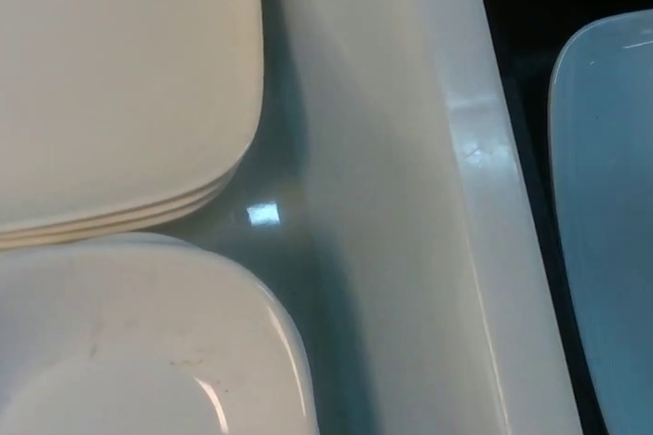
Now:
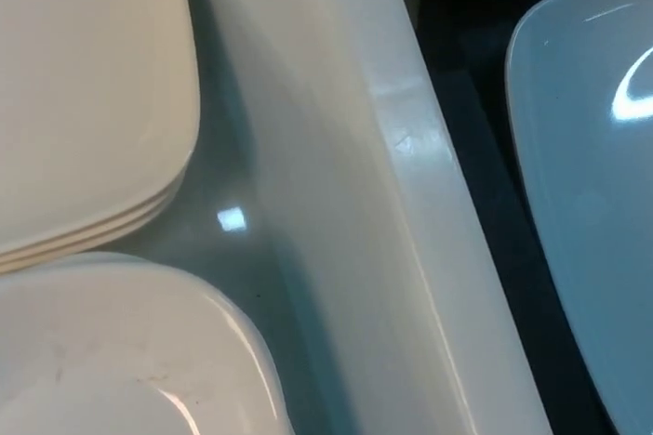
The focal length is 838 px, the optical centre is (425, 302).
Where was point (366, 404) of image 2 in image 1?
[393, 409]
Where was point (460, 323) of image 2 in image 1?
[510, 338]
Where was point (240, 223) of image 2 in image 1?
[274, 222]
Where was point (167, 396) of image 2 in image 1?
[199, 382]
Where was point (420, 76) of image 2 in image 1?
[492, 92]
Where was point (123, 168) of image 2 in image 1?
[174, 151]
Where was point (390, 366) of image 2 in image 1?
[426, 373]
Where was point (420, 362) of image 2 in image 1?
[462, 373]
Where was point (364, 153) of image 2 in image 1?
[429, 162]
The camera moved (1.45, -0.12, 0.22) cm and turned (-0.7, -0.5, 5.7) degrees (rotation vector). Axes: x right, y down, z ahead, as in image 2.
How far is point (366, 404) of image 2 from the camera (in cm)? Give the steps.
Same point in image 1: (393, 409)
Lens distortion: small
Corrected for the turn = (393, 409) rotated by (0.7, 0.5, -5.7) degrees = (411, 401)
Shift in x = 411 − 366 = 45 px
Pixels from centre = 411 − 425 = -14 px
Depth = (focal length × move right − pixels from centre × move ahead) / shift = (838 × 1.45 − (-14) × 0.22) / 45 = (1215.1 − (-3.08)) / 45 = 1218.18 / 45 = 27.1 cm
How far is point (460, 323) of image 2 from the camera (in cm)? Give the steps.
Same point in image 1: (510, 338)
Lens distortion: small
Corrected for the turn = (510, 338) rotated by (0.7, 0.5, -5.7) degrees = (520, 319)
Shift in x = 520 − 460 = 60 px
Pixels from centre = 520 − 425 = 95 px
Depth = (focal length × move right − pixels from centre × move ahead) / shift = (838 × 1.45 − 95 × 0.22) / 60 = (1215.1 − 20.9) / 60 = 1194.2 / 60 = 19.9 cm
